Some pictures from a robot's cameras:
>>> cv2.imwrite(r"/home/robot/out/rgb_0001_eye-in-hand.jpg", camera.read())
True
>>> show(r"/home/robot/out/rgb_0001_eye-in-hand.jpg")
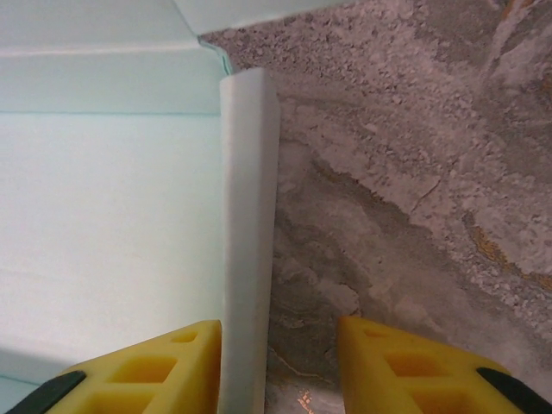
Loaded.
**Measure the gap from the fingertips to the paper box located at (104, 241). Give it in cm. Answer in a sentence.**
The paper box located at (104, 241) sits 6.6 cm from the gripper's fingertips.

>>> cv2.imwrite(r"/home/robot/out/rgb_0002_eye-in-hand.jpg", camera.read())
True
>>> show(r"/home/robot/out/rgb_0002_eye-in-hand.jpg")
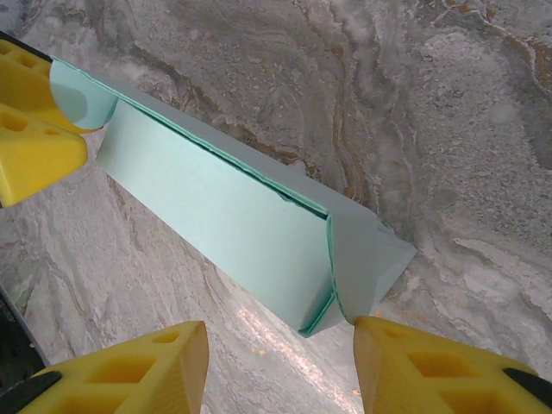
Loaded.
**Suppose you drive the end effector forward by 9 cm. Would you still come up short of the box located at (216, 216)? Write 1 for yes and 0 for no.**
0

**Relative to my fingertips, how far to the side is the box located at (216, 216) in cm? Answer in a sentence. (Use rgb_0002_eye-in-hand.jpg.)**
Relative to the jaws, the side-to-side position of the box located at (216, 216) is 2.5 cm left.

